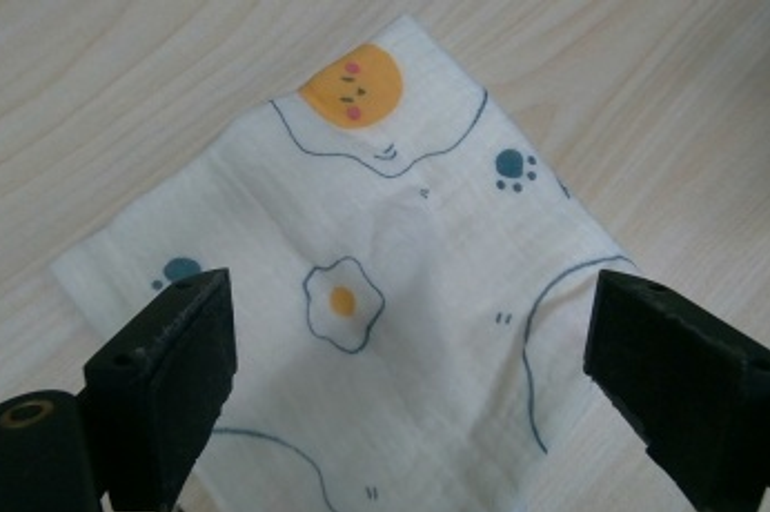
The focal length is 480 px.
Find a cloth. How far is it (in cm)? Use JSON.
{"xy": [403, 239], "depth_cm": 15.8}
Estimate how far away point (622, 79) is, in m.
0.192
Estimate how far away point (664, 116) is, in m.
0.190
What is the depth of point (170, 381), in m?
0.071
